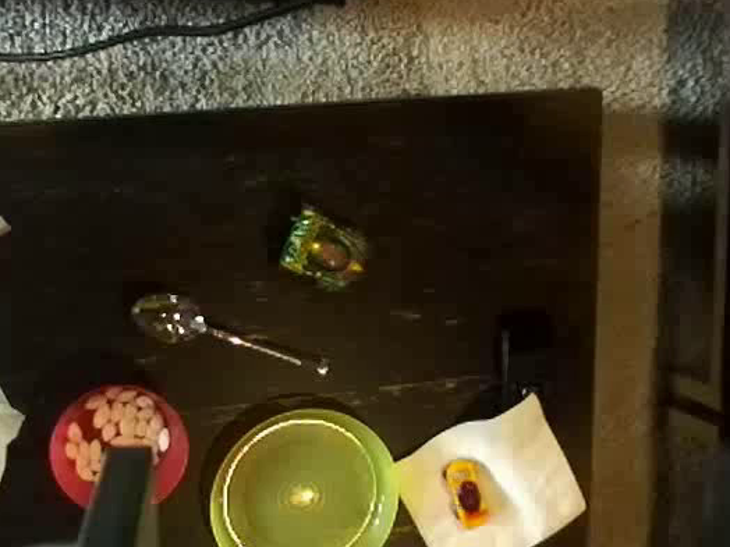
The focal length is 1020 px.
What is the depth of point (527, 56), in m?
1.326
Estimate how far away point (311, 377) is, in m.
0.958
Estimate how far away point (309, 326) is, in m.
0.946
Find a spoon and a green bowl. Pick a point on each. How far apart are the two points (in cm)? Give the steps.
Spoon: pixel (169, 315), depth ≈ 91.2 cm
Green bowl: pixel (305, 496), depth ≈ 98.1 cm
Gap in the image plane ≈ 21.2 cm
Depth gap = 98.1 - 91.2 = 6.9 cm
Distance = √(gap in the image plane² + depth gap²) = √(21.2² + 6.9²) = 22.3 cm
